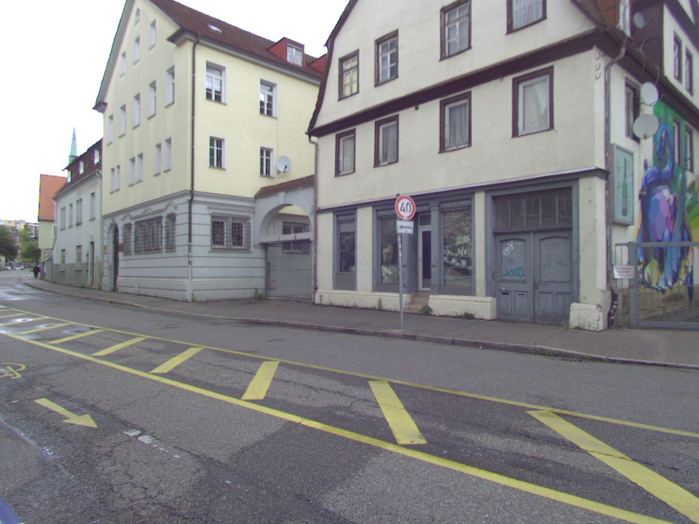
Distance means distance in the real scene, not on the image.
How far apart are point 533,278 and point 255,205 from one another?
13.2m

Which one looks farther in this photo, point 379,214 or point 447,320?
point 379,214

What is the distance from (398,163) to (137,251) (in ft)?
50.1

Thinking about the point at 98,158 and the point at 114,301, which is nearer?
the point at 114,301

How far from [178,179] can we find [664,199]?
1763cm

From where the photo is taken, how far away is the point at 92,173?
28.4 metres

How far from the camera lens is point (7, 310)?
53.4ft

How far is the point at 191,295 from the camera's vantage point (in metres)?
18.8

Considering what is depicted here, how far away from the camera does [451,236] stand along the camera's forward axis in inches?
535

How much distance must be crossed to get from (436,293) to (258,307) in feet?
23.0

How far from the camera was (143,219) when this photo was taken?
22136mm

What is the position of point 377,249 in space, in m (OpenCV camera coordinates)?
(0.94, -0.41, 15.54)

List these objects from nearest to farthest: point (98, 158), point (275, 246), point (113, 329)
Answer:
point (113, 329) < point (275, 246) < point (98, 158)

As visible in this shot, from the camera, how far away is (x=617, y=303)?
35.3 ft

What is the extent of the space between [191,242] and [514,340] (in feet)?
46.0

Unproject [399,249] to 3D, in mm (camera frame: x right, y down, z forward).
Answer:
(1624, -403, 15031)

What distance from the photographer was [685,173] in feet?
51.8

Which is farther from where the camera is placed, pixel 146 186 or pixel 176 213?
pixel 146 186

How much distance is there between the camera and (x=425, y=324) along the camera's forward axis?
11.9 m

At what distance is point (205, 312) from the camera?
15.9 meters

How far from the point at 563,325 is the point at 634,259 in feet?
9.33

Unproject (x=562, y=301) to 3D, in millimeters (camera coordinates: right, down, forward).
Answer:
(5246, 942, 11347)

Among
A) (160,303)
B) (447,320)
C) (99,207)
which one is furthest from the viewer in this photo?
(99,207)
